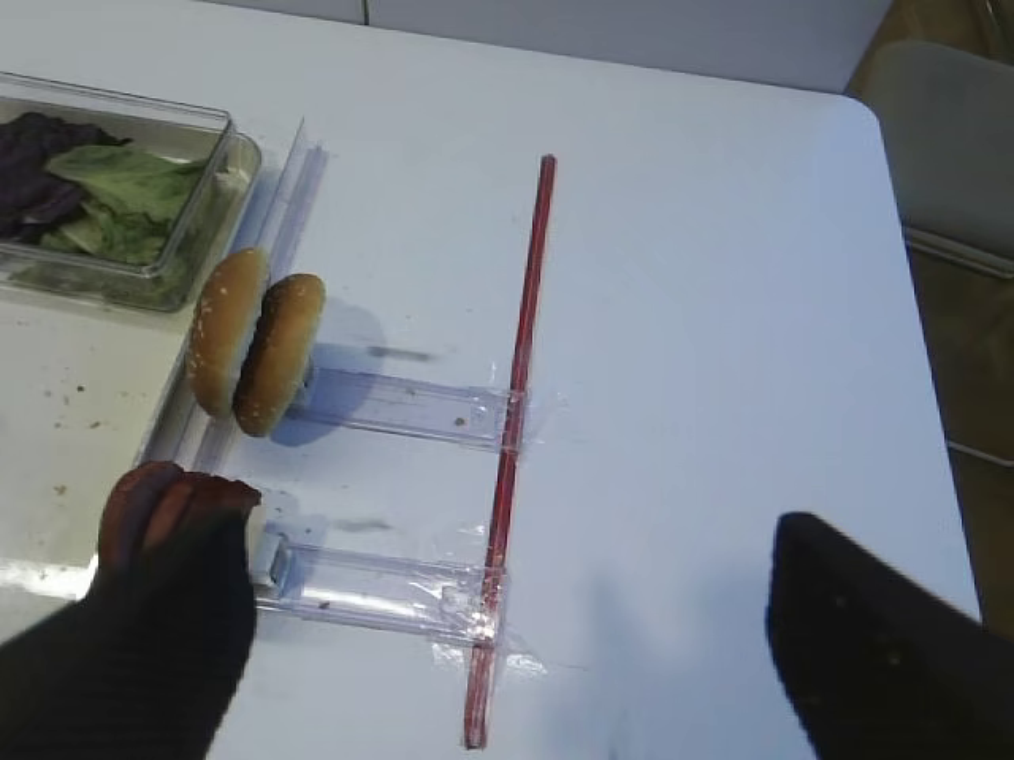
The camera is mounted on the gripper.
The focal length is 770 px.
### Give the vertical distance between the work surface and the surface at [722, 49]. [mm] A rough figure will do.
roughly 27 mm

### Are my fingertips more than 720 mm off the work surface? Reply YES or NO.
NO

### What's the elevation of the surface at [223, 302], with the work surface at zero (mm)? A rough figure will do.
roughly 101 mm

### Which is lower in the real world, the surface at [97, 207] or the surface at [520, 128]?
the surface at [520, 128]

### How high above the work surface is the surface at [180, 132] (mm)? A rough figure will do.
roughly 29 mm

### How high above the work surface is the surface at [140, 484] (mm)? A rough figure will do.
roughly 73 mm

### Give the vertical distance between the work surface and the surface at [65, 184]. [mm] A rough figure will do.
roughly 38 mm

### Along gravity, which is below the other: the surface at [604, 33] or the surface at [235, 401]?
the surface at [604, 33]

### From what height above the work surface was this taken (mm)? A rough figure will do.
roughly 415 mm

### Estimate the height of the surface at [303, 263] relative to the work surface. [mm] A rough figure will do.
roughly 0 mm

